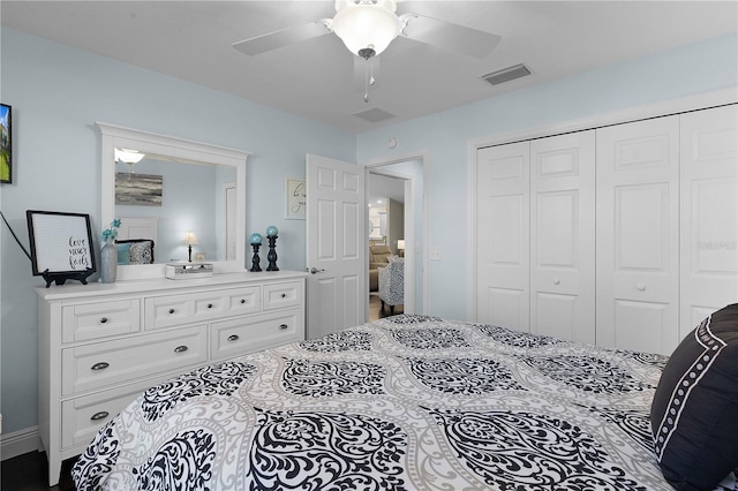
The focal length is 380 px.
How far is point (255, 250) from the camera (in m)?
3.277
